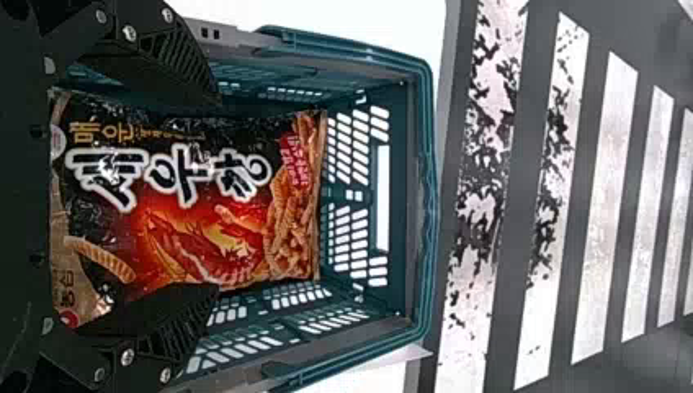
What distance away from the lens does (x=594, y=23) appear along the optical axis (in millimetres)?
2304

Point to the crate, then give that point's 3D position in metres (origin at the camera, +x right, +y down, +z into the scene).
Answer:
(420,203), at (0.053, 0.006, 0.255)

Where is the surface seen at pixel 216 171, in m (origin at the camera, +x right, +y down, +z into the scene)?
(-0.103, -0.019, 0.281)

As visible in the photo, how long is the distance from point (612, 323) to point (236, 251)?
3610mm

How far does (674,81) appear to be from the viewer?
3270 millimetres

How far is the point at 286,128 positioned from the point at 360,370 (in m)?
0.313

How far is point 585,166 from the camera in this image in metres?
2.400

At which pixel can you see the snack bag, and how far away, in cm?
(203, 221), 27.3 cm

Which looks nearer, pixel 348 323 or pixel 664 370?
pixel 348 323

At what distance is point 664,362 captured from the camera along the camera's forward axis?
3.777m

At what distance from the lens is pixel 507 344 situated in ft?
6.705

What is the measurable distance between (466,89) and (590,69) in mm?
1303

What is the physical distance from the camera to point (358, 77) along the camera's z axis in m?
0.262

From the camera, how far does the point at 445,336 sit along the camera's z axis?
1.725 metres

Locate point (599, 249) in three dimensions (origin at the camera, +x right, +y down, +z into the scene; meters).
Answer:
(1.892, 0.412, 2.635)

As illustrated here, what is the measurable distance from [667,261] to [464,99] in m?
3.551

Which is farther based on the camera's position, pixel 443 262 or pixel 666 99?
pixel 666 99

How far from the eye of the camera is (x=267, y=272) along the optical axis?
0.318 m
